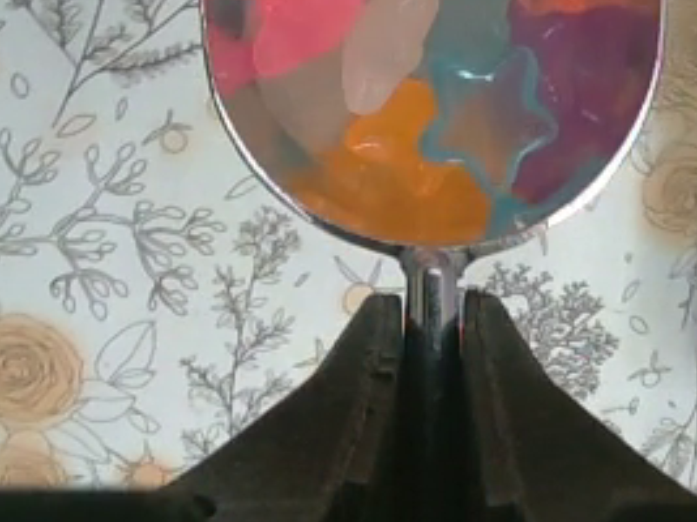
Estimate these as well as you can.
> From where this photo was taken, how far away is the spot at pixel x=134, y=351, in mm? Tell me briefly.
Approximately 310mm.
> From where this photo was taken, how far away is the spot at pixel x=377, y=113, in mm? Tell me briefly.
Approximately 125mm.
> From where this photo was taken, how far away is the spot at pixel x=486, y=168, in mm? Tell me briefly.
Approximately 127mm.
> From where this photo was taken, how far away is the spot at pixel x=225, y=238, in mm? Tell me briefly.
Approximately 292mm.
